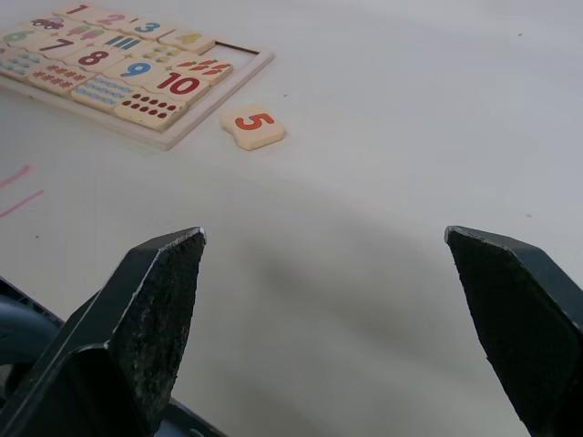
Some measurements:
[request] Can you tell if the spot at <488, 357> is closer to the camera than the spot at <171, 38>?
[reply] Yes
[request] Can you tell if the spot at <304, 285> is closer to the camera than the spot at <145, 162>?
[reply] Yes
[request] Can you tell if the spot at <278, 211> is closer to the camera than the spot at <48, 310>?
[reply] No
